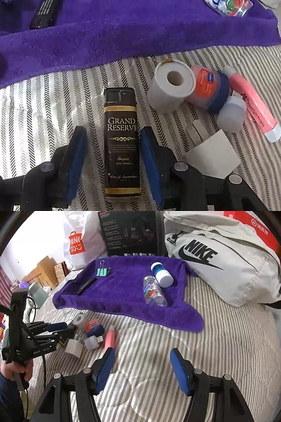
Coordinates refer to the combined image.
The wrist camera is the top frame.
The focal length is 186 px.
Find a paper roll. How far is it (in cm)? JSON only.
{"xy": [172, 86], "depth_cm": 11.6}
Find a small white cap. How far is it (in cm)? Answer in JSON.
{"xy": [233, 113], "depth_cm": 11.6}
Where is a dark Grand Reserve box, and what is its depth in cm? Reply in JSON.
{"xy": [122, 143], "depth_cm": 11.4}
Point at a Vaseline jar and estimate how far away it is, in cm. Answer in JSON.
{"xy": [208, 90], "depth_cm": 12.8}
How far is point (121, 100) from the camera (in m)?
0.13
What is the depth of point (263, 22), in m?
0.16
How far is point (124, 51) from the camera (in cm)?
14.9
